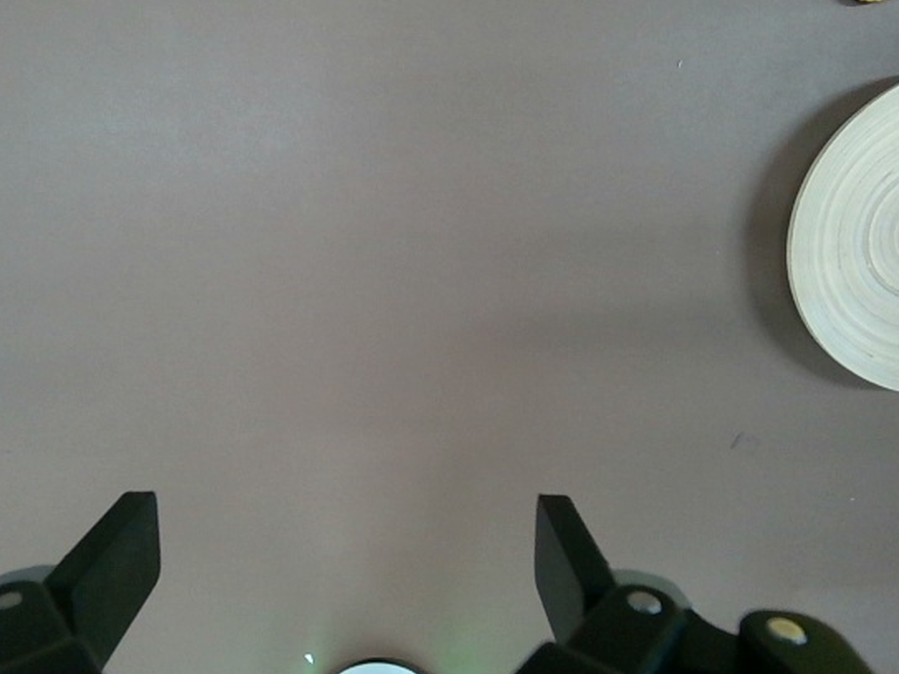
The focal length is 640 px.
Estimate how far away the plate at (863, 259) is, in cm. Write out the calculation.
Physical span ≈ 23.5 cm
Edge pixels: (849, 118), (849, 370)
Span in the image = 370 - 118 = 252 px
Depth = focal length · physical span / span in the image = 640 · 23.5 / 252 = 59.7 cm
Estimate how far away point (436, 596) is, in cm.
69.4
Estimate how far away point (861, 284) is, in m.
0.594
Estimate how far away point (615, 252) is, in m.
0.618
